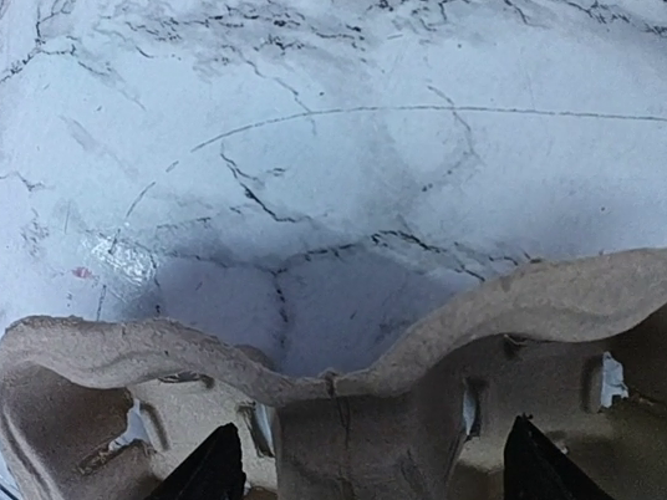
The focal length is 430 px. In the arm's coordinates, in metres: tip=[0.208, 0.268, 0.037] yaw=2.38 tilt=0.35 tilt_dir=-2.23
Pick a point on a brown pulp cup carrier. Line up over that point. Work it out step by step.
Brown pulp cup carrier: pixel (504, 348)
Going straight down, the gripper lands at: (373, 450)
Error right in the image ≈ 0.036 m
Error up in the image ≈ 0.018 m
Image right, in the arm's axes = (cos(yaw), sin(yaw)) = (cos(2.38), sin(2.38)) = (-0.724, 0.690)
Image up, in the arm's axes = (-sin(yaw), cos(yaw)) = (-0.690, -0.724)
Move = error right × image right + error up × image up = 0.036 × (-0.724, 0.690) + 0.018 × (-0.690, -0.724) = (-0.038, 0.012) m
Target = tip + move = (0.208, 0.268) + (-0.038, 0.012) = (0.170, 0.280) m
Length of the move = √((-0.038)² + 0.012²) = 0.040 m
Lined up to begin with (within 0.02 m)? 0.040 ≥ 0.02, so no
